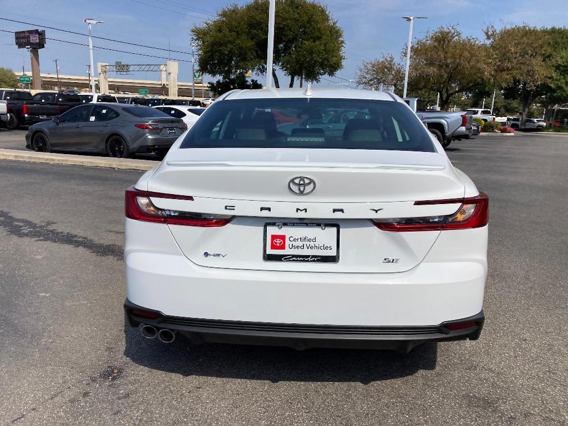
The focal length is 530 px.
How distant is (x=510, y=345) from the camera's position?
3592 millimetres

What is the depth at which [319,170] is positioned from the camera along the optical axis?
2.59 metres

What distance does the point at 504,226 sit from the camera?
723cm

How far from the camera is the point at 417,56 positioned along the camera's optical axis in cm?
4234

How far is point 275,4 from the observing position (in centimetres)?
3725

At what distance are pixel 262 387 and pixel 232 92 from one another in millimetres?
2364

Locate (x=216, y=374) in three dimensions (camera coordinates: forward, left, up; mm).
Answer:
(3172, 406, -962)

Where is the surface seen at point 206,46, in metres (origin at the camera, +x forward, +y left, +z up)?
(38.41, 5.59, 12.05)

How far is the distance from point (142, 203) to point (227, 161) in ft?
1.66

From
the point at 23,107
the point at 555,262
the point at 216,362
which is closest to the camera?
the point at 216,362

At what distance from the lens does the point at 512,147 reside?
26.0 meters

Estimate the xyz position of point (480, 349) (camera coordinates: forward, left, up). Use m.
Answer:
(3.53, -1.31, -0.91)

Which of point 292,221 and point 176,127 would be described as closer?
point 292,221

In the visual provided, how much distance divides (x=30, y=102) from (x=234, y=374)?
28968mm

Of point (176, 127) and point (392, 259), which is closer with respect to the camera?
point (392, 259)

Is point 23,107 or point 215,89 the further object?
point 215,89

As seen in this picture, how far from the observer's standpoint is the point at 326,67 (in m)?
38.8

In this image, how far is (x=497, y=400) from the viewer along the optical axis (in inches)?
115

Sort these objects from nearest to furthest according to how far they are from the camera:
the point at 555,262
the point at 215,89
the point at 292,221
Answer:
the point at 292,221 → the point at 555,262 → the point at 215,89

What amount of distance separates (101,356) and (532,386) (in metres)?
2.61

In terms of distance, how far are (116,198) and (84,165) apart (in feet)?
15.0

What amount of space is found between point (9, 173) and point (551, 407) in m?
11.1

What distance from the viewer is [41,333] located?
3.70 m
